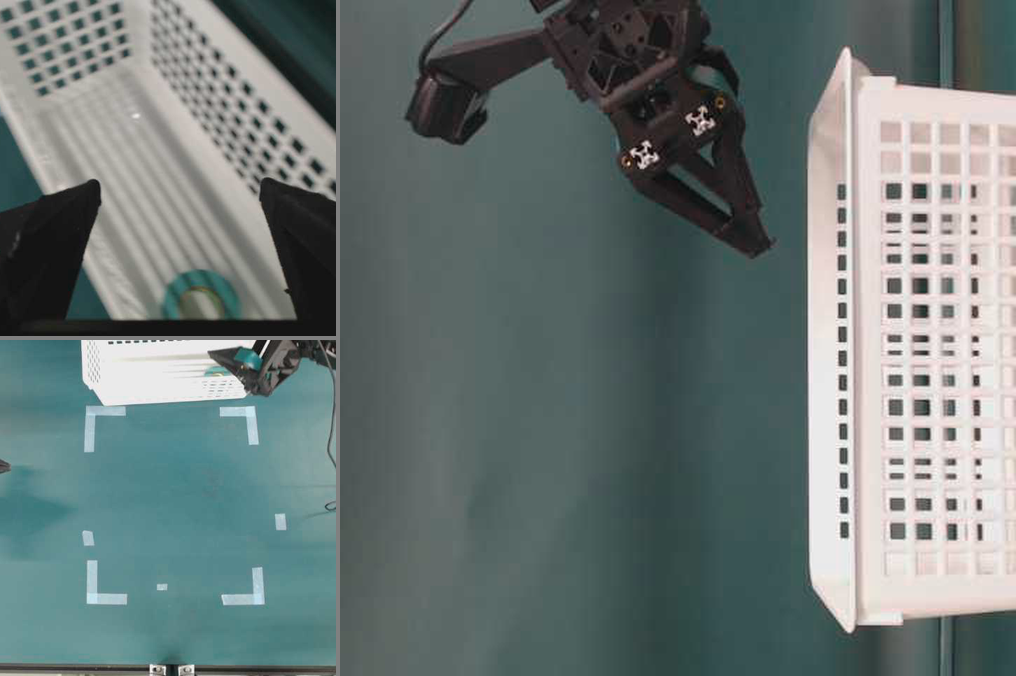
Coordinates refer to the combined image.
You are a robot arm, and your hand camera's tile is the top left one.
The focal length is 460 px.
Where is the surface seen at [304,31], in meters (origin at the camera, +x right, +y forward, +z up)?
(0.119, 0.397, 0.119)

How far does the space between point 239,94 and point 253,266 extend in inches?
4.87

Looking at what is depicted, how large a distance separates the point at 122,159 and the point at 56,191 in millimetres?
145

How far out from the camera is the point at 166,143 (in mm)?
373

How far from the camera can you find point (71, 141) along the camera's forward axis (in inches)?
14.81

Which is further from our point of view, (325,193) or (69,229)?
(325,193)

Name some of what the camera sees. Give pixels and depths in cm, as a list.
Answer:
- tape [199, 300]: 31.3 cm

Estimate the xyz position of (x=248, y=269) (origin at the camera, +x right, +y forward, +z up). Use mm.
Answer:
(57, 322, -72)

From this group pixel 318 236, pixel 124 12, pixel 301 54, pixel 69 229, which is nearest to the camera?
pixel 318 236

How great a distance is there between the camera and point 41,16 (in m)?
0.326

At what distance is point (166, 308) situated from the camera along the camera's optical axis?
0.311 meters

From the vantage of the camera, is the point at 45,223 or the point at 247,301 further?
the point at 247,301

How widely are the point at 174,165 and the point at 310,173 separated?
12.9 cm

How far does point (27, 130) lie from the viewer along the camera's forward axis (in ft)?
0.811

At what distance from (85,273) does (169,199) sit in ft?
0.274

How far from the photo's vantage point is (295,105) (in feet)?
0.795

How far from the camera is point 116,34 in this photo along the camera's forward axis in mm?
372

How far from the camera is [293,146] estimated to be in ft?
0.885
